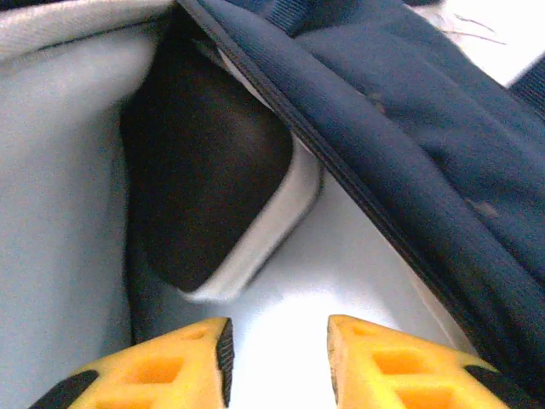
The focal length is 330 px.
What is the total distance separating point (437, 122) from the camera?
98 millimetres

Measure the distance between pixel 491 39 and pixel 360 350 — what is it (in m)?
0.148

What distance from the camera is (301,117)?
0.097m

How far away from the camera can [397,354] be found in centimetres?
7.1

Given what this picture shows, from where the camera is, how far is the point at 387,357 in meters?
0.071

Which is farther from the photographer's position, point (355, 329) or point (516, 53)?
point (516, 53)

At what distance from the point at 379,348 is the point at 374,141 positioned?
0.168ft

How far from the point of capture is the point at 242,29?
0.358ft

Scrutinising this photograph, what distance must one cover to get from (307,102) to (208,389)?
0.252 ft

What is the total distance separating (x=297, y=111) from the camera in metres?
0.097

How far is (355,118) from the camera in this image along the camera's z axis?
0.300ft

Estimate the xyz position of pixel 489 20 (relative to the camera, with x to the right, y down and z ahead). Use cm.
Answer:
(9.4, -8.1, 14.5)

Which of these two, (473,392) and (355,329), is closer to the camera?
(473,392)

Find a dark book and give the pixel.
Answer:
[204, 170]

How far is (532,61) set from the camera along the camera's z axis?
132 millimetres

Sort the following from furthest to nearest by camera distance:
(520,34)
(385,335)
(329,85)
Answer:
(520,34) > (329,85) > (385,335)

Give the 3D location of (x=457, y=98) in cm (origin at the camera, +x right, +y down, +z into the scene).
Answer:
(5.5, -3.2, 9.9)
